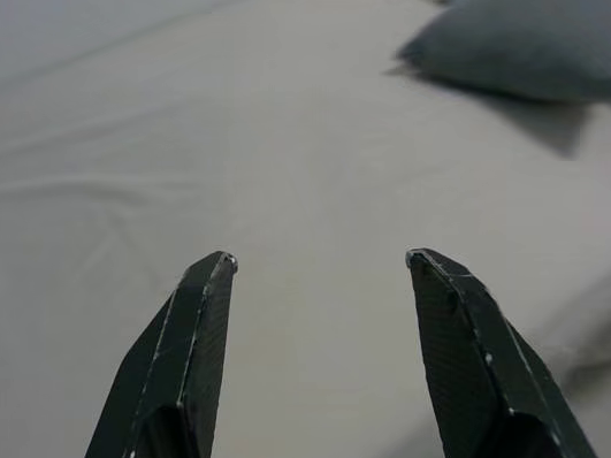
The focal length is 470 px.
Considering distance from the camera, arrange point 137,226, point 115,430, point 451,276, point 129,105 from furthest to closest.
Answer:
point 129,105 → point 137,226 → point 451,276 → point 115,430

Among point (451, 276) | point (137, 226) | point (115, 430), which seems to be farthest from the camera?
point (137, 226)

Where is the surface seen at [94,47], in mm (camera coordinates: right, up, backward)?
(-371, 320, -810)

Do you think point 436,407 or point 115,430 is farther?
point 436,407

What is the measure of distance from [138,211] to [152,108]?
22.9cm

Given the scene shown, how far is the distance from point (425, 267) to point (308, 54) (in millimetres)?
710

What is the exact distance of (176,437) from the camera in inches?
2.82

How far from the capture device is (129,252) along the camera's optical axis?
0.52m

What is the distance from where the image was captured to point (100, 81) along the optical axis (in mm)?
761

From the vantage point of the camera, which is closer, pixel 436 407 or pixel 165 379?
pixel 165 379

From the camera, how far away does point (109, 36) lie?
2.710 ft

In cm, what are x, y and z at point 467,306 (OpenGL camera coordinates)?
(2.9, -1.4, -8.5)

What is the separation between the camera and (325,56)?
74.7cm

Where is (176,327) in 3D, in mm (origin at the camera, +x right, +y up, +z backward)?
(-22, -17, -80)

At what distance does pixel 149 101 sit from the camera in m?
0.72

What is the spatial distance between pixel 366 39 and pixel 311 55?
0.10 metres

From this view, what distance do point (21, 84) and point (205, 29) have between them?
0.33 m

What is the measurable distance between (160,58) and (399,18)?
0.42 meters

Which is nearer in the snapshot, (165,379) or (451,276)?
(165,379)

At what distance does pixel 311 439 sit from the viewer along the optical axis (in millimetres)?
394

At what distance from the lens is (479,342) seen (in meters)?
0.08

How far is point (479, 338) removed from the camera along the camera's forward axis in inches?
3.11
